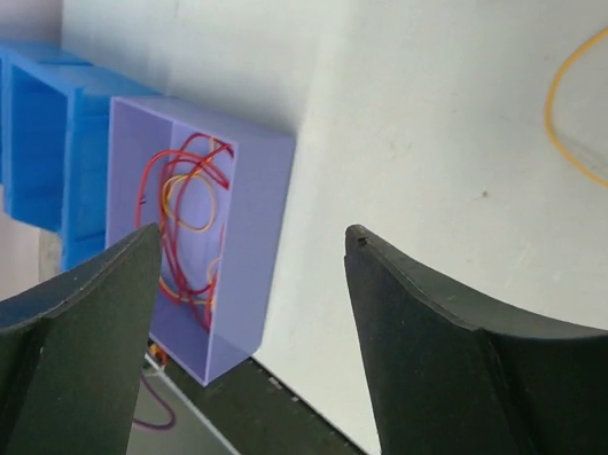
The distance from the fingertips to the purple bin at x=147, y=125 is 13 inches.
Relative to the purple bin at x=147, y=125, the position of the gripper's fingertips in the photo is lower.
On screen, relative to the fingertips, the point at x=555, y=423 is lower.
